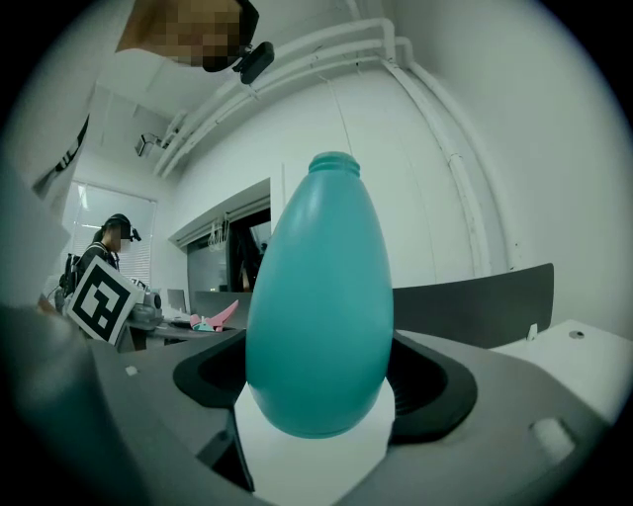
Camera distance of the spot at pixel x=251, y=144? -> about 1.10 m
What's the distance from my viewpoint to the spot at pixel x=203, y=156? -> about 1.51 m
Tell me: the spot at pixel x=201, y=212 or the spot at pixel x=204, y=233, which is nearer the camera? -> the spot at pixel x=201, y=212
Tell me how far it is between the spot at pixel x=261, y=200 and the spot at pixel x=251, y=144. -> about 0.55 m
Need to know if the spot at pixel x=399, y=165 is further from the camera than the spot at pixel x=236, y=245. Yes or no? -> no
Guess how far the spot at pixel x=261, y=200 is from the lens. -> about 1.17 m
